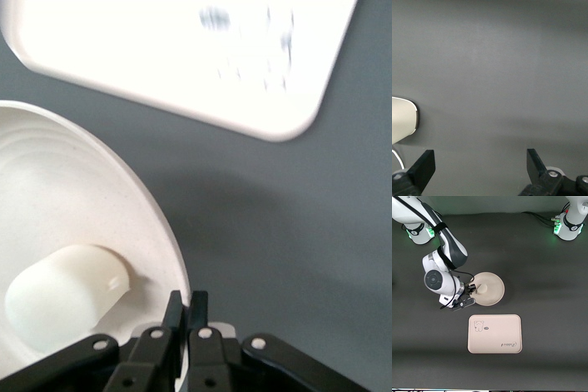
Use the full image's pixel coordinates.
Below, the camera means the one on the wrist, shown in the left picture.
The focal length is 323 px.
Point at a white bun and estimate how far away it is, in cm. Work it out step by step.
Pixel: (60, 299)
Endpoints: (46, 258), (88, 331)
Apparent size = √((88 − 46)² + (331 − 258)²) = 84 px
True size ≈ 4.4 cm
Depth = focal length × true size / apparent size = 323 × 4.4 / 84 = 16.9 cm
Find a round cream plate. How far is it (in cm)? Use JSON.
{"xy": [35, 192], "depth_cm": 17.4}
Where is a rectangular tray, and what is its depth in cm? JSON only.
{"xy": [176, 59], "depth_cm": 28.2}
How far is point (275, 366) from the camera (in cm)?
9.9
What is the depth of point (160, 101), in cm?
29.7
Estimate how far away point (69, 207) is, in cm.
17.5
